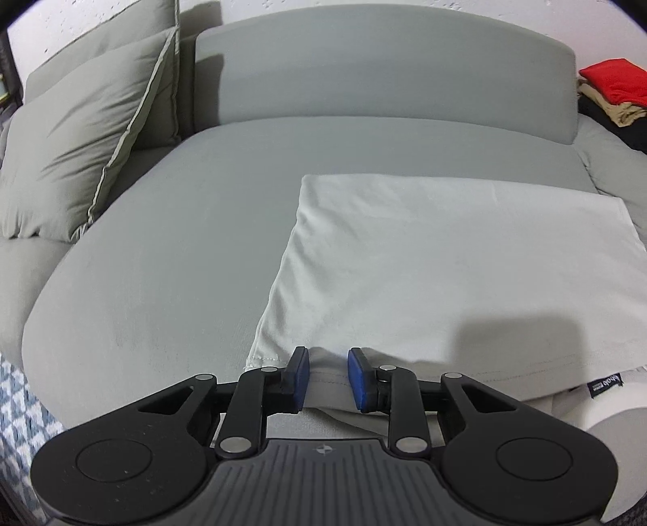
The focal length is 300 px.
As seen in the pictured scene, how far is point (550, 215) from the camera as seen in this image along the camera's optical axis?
25.8 centimetres

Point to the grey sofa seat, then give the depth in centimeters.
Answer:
(162, 251), 26.5 centimeters

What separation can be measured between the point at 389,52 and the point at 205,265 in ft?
1.669

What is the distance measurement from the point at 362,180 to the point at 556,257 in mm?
210

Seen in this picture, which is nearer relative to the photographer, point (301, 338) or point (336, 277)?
point (301, 338)

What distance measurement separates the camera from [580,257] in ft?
0.685

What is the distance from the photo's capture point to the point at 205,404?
3.09 inches

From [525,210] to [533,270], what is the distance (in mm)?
103

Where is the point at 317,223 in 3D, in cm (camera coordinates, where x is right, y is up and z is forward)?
(-0.8, 5.2, 25.1)

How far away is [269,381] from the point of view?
0.098 meters

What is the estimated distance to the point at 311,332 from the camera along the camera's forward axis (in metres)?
0.170

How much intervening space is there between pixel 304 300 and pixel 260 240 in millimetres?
93

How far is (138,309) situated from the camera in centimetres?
21.0

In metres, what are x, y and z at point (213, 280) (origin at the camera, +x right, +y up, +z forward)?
(-0.089, 0.003, 0.225)

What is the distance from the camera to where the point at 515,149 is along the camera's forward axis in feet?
1.200

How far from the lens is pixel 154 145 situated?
0.544 m

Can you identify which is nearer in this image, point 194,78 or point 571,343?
point 571,343

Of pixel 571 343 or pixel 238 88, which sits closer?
pixel 571 343
